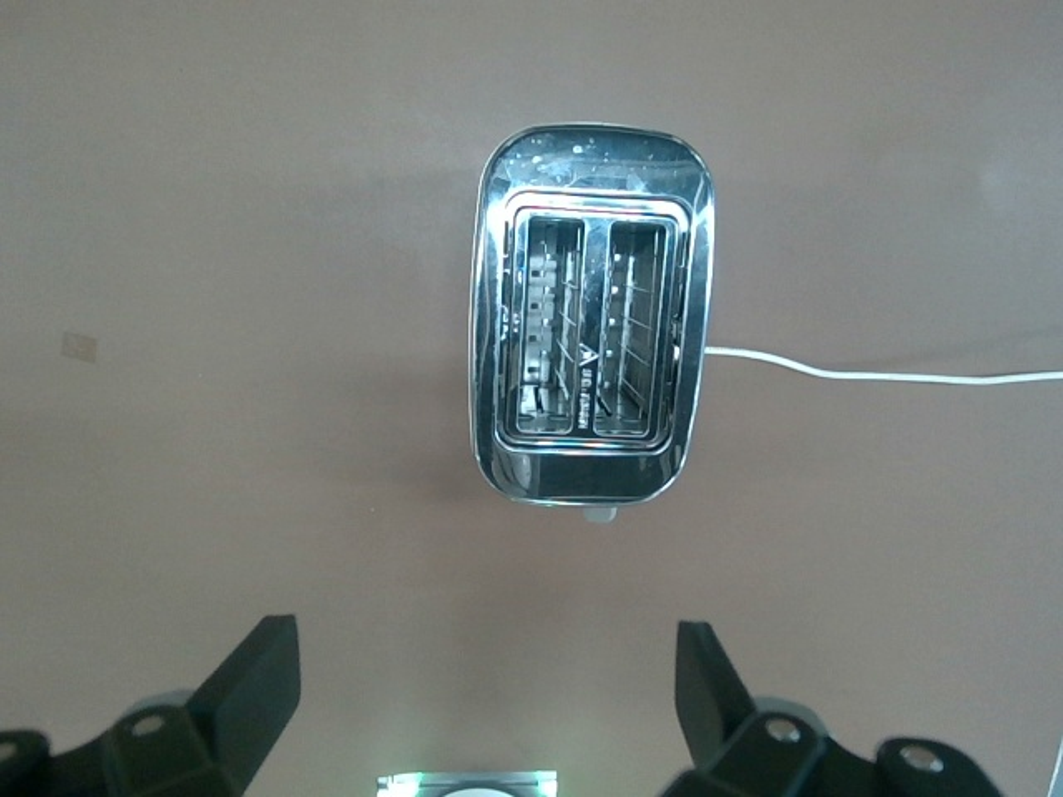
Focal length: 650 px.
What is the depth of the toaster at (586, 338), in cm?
42.3
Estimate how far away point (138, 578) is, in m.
0.631
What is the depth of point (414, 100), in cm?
55.3
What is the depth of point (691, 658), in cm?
13.4
